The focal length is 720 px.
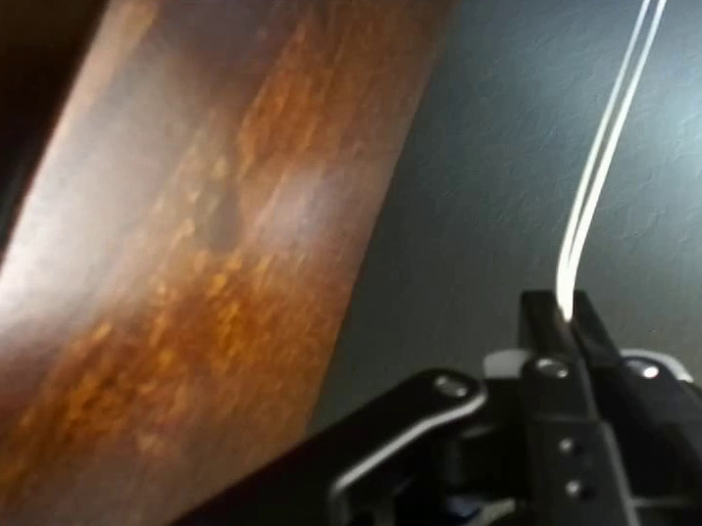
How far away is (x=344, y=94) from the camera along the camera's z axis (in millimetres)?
179

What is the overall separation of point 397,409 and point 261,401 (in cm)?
5.6

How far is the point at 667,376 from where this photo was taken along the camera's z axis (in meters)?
0.12

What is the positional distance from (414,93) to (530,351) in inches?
3.69

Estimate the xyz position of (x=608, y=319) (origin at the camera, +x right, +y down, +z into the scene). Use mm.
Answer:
(127, 28, 345)

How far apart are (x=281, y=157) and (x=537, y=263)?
0.829ft

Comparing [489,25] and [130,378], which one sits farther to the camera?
[489,25]

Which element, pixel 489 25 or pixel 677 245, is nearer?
pixel 677 245

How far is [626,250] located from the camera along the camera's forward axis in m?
0.36

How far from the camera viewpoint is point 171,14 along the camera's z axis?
0.14m

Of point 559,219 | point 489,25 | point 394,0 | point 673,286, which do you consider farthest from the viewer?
point 489,25

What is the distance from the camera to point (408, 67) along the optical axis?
0.662 ft

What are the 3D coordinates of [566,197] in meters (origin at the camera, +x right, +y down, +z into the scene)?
(0.123, -0.038, 0.401)

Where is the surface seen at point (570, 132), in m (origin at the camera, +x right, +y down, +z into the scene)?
(0.132, -0.079, 0.424)

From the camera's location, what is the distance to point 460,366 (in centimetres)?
36.5

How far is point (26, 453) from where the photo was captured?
12.0 centimetres

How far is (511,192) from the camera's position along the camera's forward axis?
16.51 inches

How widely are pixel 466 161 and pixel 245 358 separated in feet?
1.03

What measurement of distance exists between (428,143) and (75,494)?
0.37 meters

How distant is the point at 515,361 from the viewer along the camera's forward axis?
0.458ft

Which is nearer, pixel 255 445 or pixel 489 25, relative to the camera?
pixel 255 445

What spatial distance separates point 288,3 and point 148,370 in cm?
8.5

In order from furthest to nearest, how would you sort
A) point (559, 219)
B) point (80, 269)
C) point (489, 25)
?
point (489, 25) → point (559, 219) → point (80, 269)
